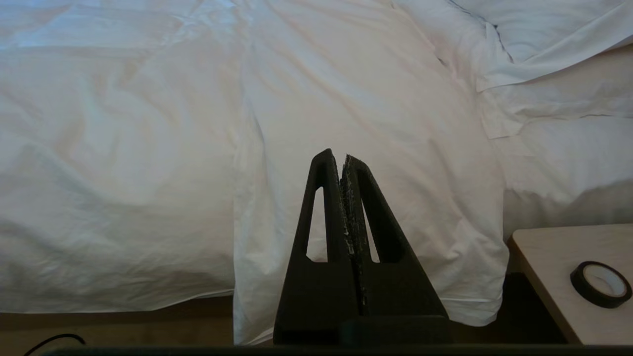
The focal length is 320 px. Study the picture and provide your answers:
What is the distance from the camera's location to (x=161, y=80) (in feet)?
1.829

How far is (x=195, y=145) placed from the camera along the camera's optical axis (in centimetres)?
44.5

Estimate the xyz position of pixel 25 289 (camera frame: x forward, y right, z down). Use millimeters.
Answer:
(446, -412, 155)

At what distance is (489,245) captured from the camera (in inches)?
17.29

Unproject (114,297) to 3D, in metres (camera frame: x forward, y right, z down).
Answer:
(0.467, -0.299, 0.175)

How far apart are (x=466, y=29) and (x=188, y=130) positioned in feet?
1.969

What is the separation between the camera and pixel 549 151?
51.9 centimetres

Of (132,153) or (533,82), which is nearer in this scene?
(132,153)

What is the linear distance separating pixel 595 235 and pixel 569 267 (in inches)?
3.59

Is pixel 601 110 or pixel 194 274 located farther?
pixel 601 110

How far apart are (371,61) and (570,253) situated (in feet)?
1.337

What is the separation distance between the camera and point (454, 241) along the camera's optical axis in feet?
1.430

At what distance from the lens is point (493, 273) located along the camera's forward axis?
17.61 inches

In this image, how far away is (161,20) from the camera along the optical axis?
801 millimetres

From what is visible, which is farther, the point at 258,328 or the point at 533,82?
the point at 533,82

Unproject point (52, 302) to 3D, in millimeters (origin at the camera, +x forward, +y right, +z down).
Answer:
(469, -393, 182)

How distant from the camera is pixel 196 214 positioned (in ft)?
1.375

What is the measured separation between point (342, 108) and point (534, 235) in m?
0.346

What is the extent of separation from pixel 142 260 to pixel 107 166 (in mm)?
137

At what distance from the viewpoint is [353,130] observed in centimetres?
42.5

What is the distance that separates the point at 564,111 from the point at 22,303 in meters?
0.923
